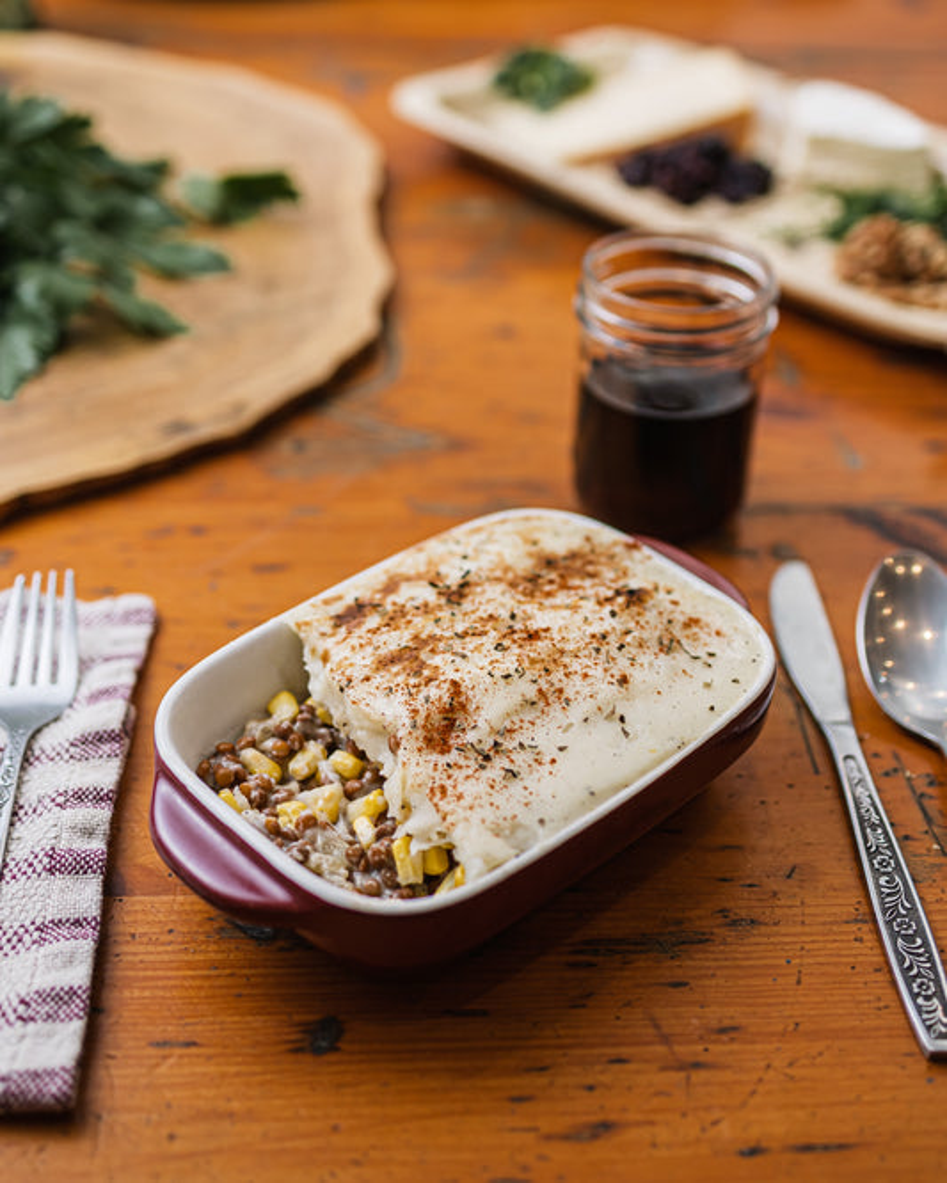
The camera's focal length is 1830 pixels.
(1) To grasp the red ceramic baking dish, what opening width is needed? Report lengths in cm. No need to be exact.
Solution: 10
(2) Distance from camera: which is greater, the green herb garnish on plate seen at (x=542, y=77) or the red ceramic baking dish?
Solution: green herb garnish on plate
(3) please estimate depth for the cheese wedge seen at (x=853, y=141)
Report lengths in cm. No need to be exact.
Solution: 79
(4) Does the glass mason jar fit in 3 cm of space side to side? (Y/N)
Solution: N
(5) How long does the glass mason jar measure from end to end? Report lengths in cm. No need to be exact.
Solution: 10
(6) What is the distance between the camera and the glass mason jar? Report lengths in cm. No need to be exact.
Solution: 62
